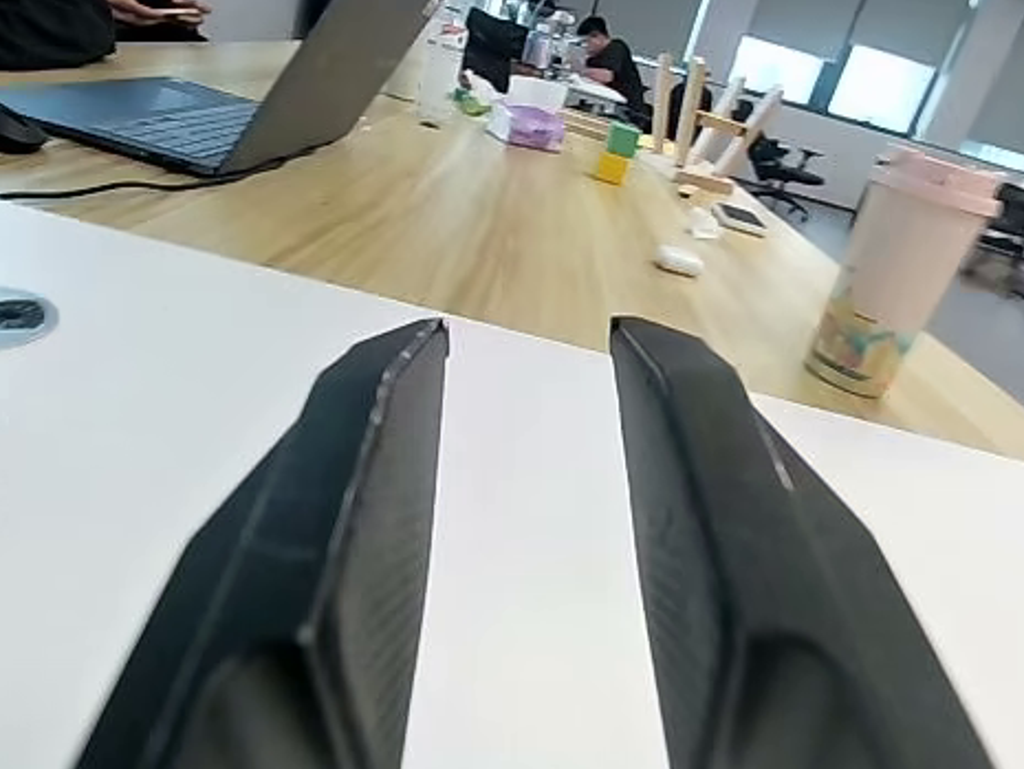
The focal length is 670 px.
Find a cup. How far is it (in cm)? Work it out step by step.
Pixel: (930, 206)
Edges: (864, 394), (946, 162)
Span in pixels = √((946 − 864)² + (394 − 162)²) = 246 px
Actual span ≈ 17.5 cm
Depth = focal length × actual span ÷ span in pixels = 670 × 17.5 ÷ 246 = 47.7 cm
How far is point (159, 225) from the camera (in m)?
0.473
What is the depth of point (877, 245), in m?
0.470
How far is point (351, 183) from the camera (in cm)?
69.0
